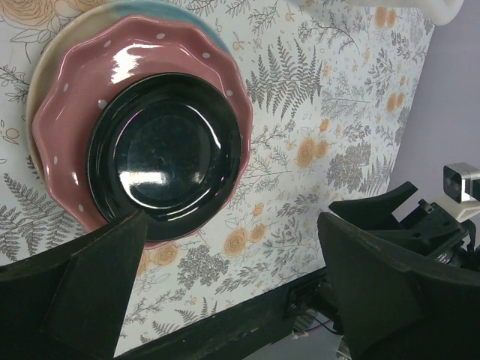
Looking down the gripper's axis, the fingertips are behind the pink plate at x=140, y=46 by 144 mm.
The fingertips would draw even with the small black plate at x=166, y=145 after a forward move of 108 mm.
